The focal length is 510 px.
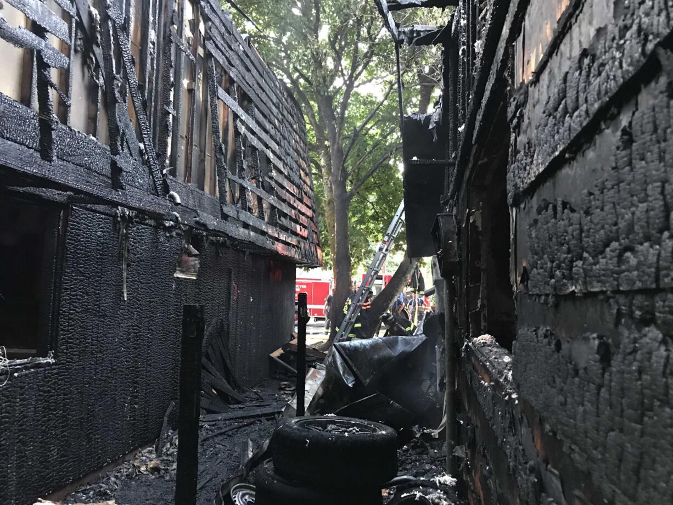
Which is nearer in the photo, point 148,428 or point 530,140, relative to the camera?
point 530,140

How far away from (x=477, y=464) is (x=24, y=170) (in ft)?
11.4

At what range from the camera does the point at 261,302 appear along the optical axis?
35.0 ft

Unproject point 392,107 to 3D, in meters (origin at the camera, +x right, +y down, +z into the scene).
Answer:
(2.22, -5.72, 19.97)

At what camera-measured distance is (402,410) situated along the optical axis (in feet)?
20.8

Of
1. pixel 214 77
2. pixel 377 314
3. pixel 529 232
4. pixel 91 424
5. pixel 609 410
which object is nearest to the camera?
pixel 609 410

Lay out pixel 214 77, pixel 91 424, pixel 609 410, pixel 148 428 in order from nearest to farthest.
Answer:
1. pixel 609 410
2. pixel 91 424
3. pixel 148 428
4. pixel 214 77

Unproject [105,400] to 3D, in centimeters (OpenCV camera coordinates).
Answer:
(-228, 146, 500)

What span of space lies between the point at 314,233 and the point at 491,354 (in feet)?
38.4

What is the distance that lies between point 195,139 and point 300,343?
3.22 meters

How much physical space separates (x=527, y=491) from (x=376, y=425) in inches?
129

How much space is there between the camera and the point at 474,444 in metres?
3.35

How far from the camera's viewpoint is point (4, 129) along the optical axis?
3.33 meters

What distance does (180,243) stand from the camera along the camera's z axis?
21.3ft

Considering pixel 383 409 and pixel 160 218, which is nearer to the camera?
pixel 160 218

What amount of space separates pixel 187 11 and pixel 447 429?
627 centimetres

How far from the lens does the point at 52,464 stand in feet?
13.9

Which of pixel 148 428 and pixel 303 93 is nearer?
pixel 148 428

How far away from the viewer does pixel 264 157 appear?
10000 millimetres

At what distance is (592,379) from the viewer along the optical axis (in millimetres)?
984

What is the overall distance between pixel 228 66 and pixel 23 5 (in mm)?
4913

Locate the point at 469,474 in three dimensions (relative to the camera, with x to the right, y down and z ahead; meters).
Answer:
(0.96, 1.60, 3.66)

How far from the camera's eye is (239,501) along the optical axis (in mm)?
4336
